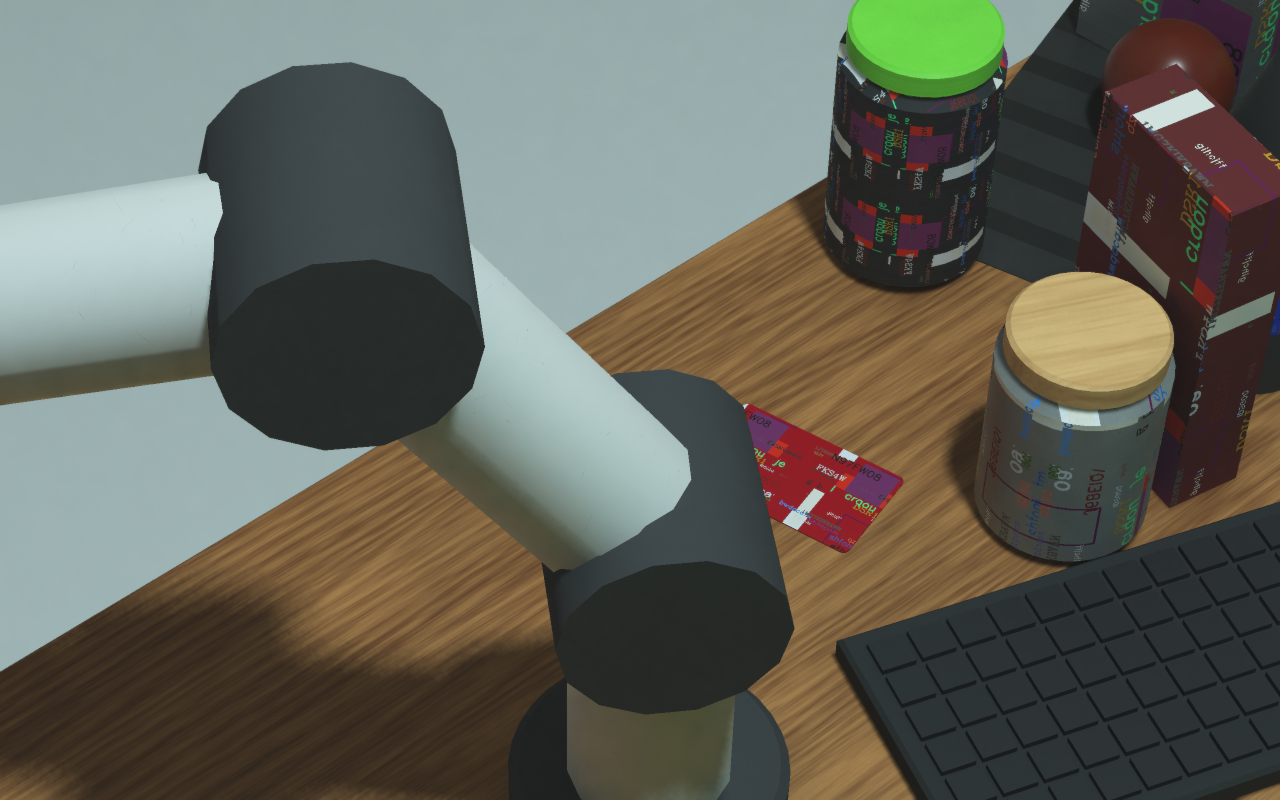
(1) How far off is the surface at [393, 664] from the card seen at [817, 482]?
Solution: It comes to 0.7 ft.
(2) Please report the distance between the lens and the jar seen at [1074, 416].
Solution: The camera is 4.3 ft from the jar seen at [1074, 416].
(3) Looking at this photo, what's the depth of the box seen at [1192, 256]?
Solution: Roughly 4.3 ft.
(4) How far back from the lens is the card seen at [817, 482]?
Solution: It's roughly 4.6 ft from the lens.
